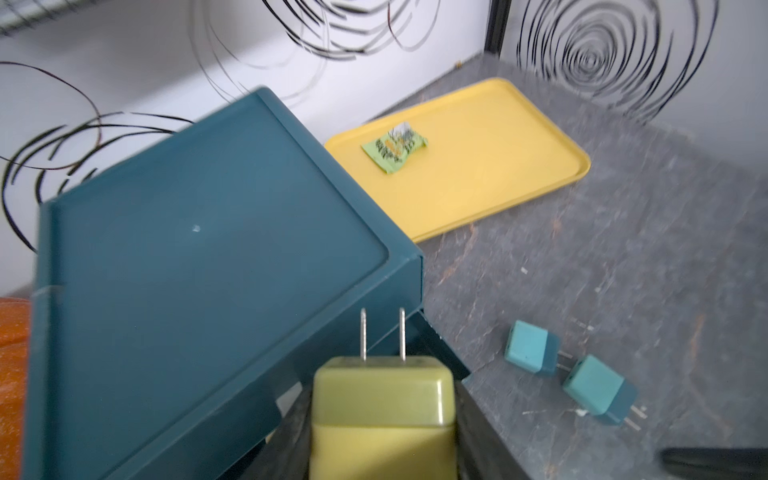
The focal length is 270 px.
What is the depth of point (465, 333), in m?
0.323
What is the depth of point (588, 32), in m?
0.491
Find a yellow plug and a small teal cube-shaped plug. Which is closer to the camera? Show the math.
Yellow plug: at (382, 401), depth ≈ 7.4 cm
Small teal cube-shaped plug: at (532, 345), depth ≈ 28.3 cm
Compare the depths: 7.4 < 28.3
Closer to the camera: yellow plug
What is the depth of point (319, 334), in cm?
12.3
